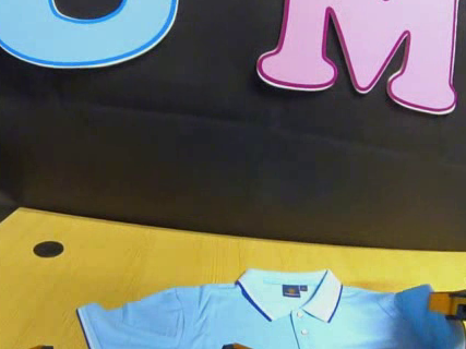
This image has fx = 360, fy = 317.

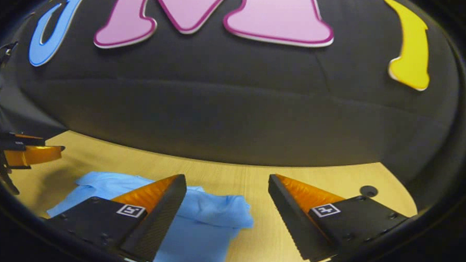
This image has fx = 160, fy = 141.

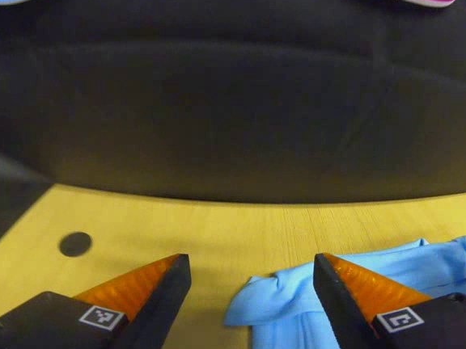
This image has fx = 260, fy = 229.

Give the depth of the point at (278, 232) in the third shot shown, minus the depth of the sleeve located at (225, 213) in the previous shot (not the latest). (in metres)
0.082 metres.

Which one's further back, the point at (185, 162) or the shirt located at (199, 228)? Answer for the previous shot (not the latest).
The point at (185, 162).

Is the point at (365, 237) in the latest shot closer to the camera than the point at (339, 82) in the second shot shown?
Nope.

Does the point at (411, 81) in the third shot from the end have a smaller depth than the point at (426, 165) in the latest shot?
Nope.

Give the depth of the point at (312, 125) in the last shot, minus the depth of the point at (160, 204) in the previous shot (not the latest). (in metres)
0.145 metres.

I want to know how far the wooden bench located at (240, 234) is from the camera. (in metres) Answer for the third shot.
Roughly 0.319 metres.

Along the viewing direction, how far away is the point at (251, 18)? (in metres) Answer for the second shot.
Roughly 0.155 metres.

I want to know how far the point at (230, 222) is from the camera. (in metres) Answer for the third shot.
Roughly 0.336 metres.

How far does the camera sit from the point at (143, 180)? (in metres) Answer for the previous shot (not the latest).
Roughly 0.280 metres.

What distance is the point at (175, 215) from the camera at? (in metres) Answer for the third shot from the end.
Roughly 0.595 metres.

